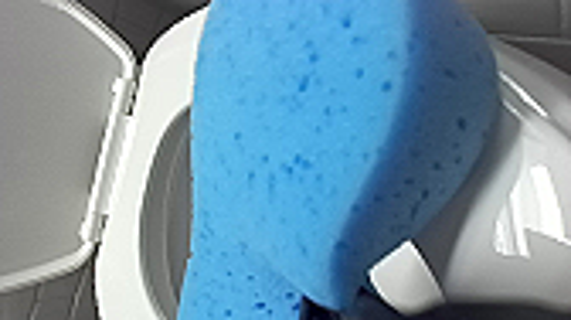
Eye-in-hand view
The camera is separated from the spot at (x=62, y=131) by 0.35 m.
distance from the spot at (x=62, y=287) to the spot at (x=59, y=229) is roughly 0.42 m
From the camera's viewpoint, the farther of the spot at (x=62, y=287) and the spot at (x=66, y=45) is the spot at (x=62, y=287).
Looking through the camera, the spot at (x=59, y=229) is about 0.36 m away.
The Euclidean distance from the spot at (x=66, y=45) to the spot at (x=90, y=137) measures 0.10 m.
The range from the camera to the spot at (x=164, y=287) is 0.32 m.
